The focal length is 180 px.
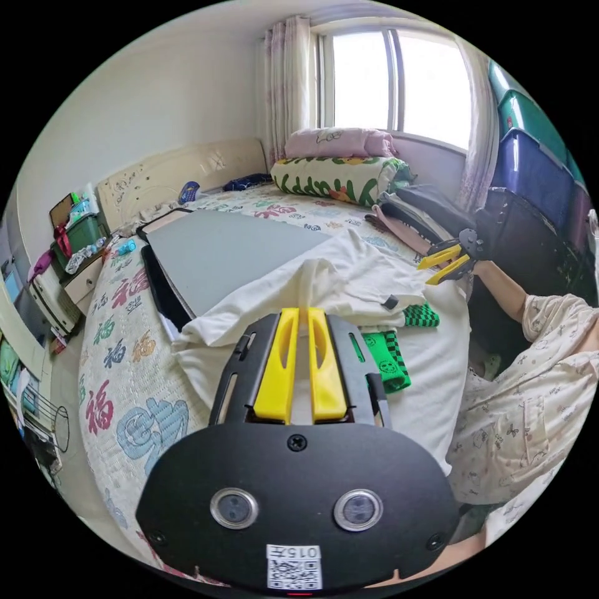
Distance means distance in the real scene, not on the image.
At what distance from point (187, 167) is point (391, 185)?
2.283 metres

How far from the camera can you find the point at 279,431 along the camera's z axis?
4.9 cm

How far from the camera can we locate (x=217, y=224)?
82.9 cm

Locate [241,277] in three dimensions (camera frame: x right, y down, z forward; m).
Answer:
(-0.163, -0.075, 0.456)

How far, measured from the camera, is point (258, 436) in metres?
0.047

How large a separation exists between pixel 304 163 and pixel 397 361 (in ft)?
5.003

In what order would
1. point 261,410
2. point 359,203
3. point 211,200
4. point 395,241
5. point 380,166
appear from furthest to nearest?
point 211,200 > point 359,203 > point 380,166 > point 395,241 > point 261,410

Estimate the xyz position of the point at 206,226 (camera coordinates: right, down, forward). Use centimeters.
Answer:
(-52.5, -43.6, 83.0)

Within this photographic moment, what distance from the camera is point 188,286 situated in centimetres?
44.4

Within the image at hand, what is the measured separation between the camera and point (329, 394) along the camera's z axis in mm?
67

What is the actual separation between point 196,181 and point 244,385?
2.594m

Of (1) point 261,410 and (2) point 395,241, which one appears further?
(2) point 395,241

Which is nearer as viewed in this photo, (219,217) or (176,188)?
(219,217)

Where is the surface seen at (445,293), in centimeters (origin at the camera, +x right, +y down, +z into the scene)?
(40.6, -3.2, 39.6)

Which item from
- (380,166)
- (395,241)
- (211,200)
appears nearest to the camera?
(395,241)

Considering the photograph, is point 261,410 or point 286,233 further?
point 286,233

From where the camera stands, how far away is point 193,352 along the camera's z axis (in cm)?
28.9

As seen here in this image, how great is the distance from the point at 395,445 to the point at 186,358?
1.145 ft

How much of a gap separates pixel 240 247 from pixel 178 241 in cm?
45.0

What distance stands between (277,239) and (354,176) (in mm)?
791

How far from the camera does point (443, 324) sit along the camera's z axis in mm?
321

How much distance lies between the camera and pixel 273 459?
0.132ft

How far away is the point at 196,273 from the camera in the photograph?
1.601 feet
